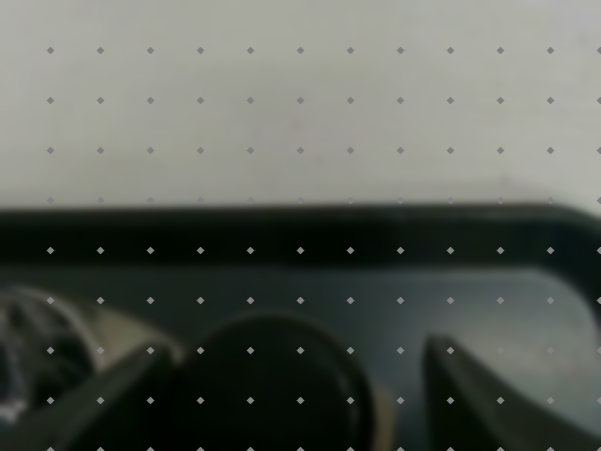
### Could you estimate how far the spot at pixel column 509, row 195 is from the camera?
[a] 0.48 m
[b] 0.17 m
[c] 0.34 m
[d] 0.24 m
d

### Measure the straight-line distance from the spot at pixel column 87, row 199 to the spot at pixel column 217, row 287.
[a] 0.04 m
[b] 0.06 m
b

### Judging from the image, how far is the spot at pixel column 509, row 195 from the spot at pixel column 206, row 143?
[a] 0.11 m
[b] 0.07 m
a

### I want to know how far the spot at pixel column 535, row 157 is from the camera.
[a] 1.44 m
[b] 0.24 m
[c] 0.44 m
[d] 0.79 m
b

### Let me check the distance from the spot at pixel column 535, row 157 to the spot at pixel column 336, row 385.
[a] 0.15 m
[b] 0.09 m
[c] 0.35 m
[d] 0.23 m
a

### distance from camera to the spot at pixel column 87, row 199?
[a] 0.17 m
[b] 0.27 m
b

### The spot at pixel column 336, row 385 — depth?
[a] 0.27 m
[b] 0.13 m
b

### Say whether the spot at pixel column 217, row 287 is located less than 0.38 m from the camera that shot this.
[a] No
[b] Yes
b

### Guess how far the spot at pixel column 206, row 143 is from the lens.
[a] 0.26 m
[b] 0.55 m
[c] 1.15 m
a

